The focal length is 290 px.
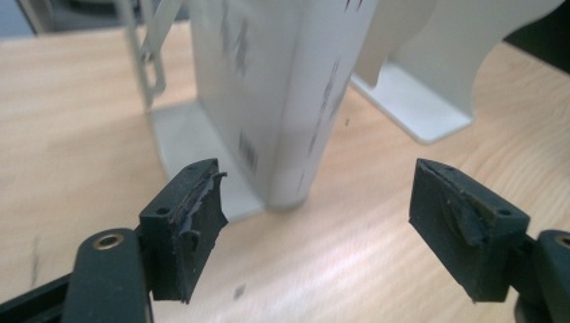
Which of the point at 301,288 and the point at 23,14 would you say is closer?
the point at 301,288

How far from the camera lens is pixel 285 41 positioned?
13.5cm

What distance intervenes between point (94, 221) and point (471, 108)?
1.185 feet

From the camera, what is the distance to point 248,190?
0.724 feet

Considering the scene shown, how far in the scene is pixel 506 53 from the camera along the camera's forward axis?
456 mm

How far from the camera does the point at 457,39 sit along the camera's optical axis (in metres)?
0.301

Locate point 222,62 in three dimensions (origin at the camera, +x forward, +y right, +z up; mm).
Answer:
(204, -44, 69)

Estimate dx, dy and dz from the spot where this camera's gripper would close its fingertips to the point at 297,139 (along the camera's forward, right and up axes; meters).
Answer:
(0.055, -0.002, 0.020)

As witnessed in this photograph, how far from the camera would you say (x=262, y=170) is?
0.199 m

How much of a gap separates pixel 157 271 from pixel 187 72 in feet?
0.916

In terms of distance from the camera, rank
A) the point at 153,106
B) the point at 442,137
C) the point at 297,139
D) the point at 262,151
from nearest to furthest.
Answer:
the point at 297,139
the point at 262,151
the point at 153,106
the point at 442,137

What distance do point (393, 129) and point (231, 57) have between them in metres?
0.180

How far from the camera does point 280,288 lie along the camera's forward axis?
0.178 meters

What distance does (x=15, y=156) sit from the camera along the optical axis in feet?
0.701

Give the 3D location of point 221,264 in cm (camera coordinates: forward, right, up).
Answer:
(18.3, -4.0, -6.4)

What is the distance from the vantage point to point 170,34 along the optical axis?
0.354m

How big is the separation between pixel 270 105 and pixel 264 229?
0.286 feet

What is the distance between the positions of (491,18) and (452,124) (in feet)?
0.337

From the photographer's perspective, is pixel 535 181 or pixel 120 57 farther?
pixel 120 57

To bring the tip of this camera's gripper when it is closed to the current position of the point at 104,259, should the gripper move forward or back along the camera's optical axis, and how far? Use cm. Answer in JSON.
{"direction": "back", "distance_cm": 5.3}

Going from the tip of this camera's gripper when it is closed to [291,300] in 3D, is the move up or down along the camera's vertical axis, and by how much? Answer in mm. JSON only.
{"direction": "down", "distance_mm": 76}

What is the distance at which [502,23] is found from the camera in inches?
10.39

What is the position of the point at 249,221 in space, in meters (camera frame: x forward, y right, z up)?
(0.205, -0.025, -0.042)

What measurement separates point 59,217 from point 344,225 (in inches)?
7.57

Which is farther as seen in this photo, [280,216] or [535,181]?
[535,181]

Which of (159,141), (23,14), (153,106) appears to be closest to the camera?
(159,141)

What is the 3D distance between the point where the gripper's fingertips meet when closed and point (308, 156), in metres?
0.069
